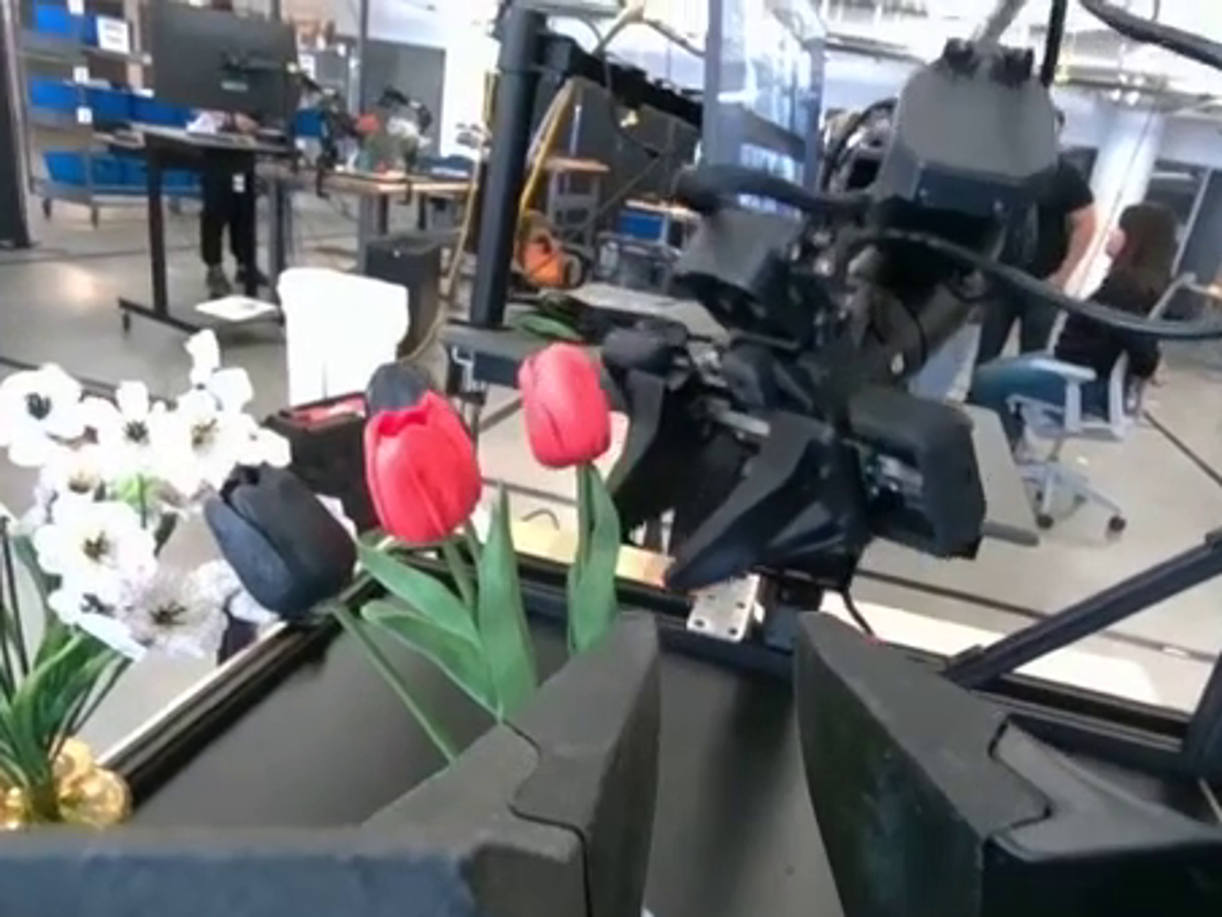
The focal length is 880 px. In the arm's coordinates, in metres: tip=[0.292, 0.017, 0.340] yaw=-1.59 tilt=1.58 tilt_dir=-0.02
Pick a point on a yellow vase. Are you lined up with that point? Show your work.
Yellow vase: at (93, 799)
Where the gripper would land if it went straight down: below the picture
Offset right in the picture: about -0.240 m
Offset up in the picture: about 0.249 m
Picture right, in the arm's axes = (cos(yaw), sin(yaw)) = (cos(-1.59), sin(-1.59)) = (-0.019, -1.000)
Picture up, in the arm's axes = (-sin(yaw), cos(yaw)) = (1.000, -0.019)
Move = offset right * picture right + offset up * picture up = -0.240 * (-0.019, -1.000) + 0.249 * (1.000, -0.019) = (0.254, 0.235) m
Target = tip + move = (0.292, 0.017) + (0.254, 0.235) = (0.546, 0.252) m
Distance to move = sqrt(0.254^2 + 0.235^2) = 0.346 m
Lined up (within 0.02 m)? 0.346 >= 0.02, so no
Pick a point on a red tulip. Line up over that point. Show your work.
Red tulip: at (569, 423)
Where the gripper would land if it went straight down: below the picture
Offset right in the picture: about -0.036 m
Offset up in the picture: about 0.226 m
Picture right, in the arm's axes = (cos(yaw), sin(yaw)) = (cos(-1.59), sin(-1.59)) = (-0.019, -1.000)
Picture up, in the arm's axes = (-sin(yaw), cos(yaw)) = (1.000, -0.019)
Move = offset right * picture right + offset up * picture up = -0.036 * (-0.019, -1.000) + 0.226 * (1.000, -0.019) = (0.227, 0.032) m
Target = tip + move = (0.292, 0.017) + (0.227, 0.032) = (0.519, 0.049) m
Distance to move = sqrt(0.227^2 + 0.032^2) = 0.229 m
Already lined up (within 0.02 m)? 0.229 >= 0.02, so no
